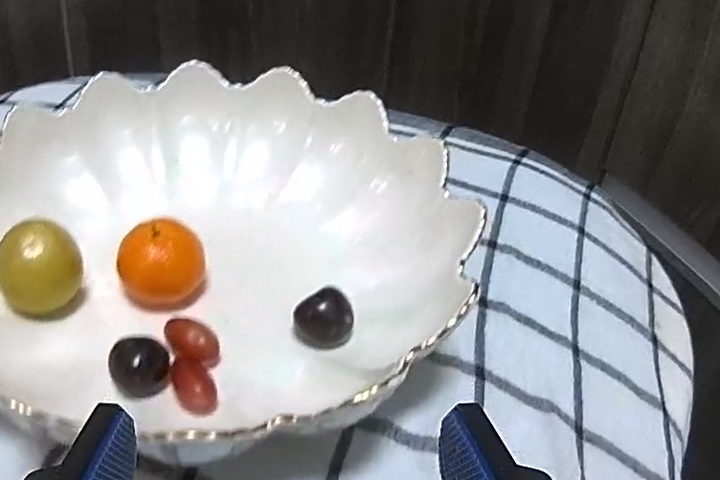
**Question:** Which is nearer the left edge of the frame, the dark fruit at (324, 321) or the red fruit at (191, 381)?
A. the red fruit
B. the dark fruit
**Answer:** A

**Question:** Scanning this image right to left, as in Arabic, would you reach the red fruit at (191, 381) before or after the centre?
A. before
B. after
**Answer:** B

